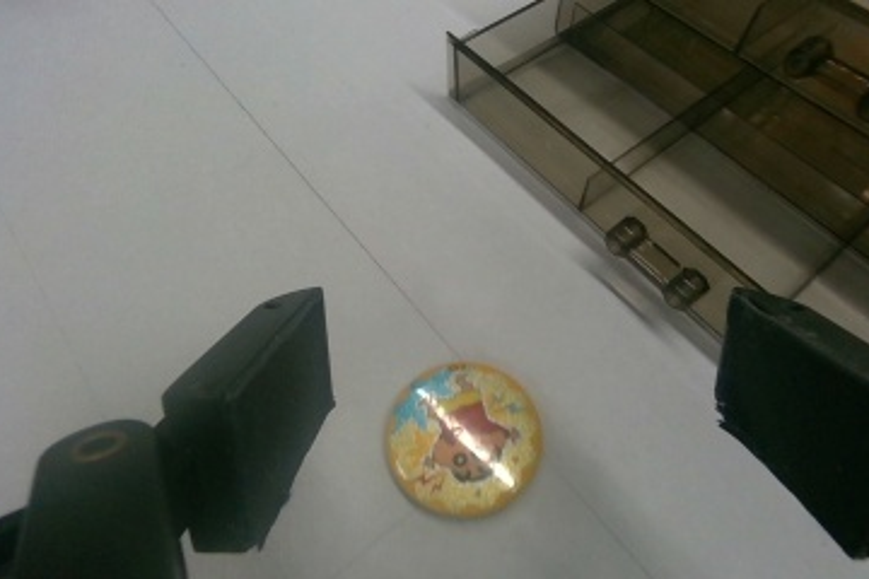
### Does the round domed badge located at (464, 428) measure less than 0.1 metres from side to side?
yes

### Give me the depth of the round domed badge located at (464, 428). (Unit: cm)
Approximately 14.8 centimetres.

